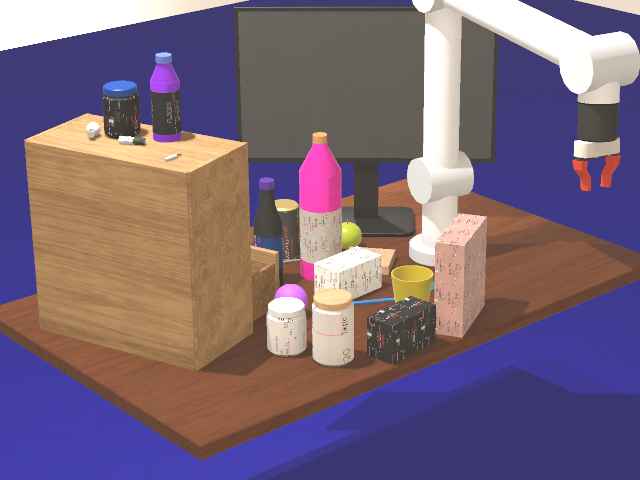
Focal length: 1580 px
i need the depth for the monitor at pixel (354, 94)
Approximately 3.51 metres.
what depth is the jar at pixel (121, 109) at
Approximately 2.95 metres.
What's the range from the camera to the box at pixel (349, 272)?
The camera is 3.20 metres from the box at pixel (349, 272).
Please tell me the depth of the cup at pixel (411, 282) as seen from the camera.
Estimated at 3.09 metres.
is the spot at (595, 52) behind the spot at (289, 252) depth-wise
no
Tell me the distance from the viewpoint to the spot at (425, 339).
Close to 3.02 metres.
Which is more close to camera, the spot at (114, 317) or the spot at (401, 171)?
Looks like the spot at (114, 317).
